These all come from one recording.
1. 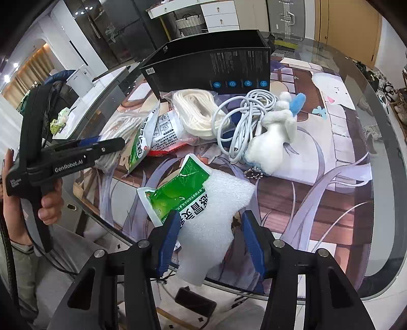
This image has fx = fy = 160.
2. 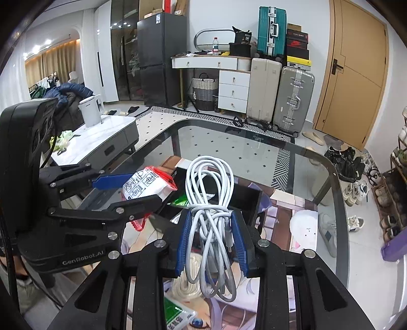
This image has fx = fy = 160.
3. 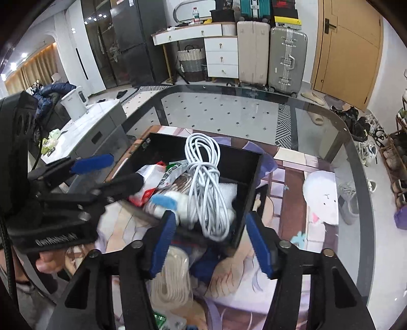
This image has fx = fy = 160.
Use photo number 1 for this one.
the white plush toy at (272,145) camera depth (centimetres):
13.2
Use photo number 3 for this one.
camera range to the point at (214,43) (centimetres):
114.1
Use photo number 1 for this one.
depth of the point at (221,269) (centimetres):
11.7
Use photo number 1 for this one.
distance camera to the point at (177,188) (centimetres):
13.9
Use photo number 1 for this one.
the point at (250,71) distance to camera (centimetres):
16.1
